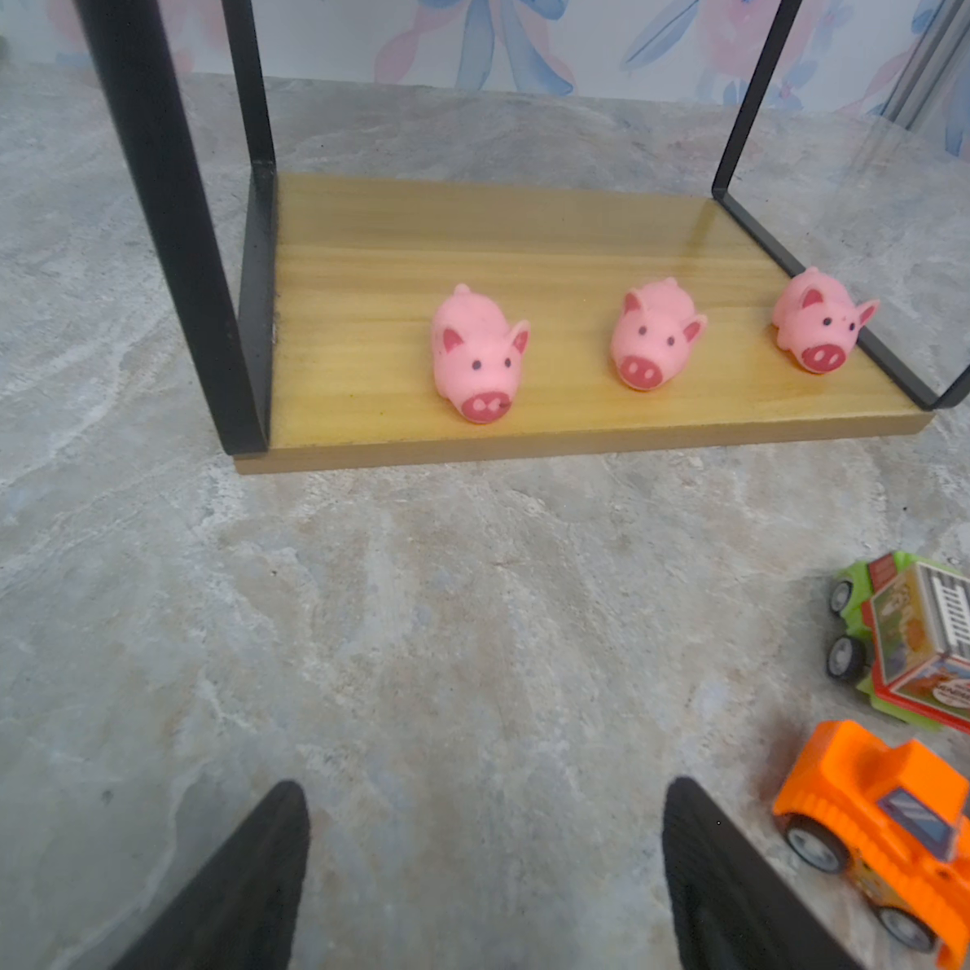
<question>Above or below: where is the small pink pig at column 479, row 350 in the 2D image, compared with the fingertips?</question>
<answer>Above</answer>
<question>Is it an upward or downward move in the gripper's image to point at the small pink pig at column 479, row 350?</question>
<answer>Up</answer>
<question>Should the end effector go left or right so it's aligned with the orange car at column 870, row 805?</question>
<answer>Right</answer>
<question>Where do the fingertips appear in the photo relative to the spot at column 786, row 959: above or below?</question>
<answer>Above</answer>
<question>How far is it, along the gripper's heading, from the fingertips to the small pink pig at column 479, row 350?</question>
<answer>12.2 cm</answer>
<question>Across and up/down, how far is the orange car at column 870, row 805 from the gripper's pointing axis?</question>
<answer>Right: 8.7 cm, then down: 2.6 cm</answer>
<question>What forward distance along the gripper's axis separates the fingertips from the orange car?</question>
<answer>1.8 cm</answer>
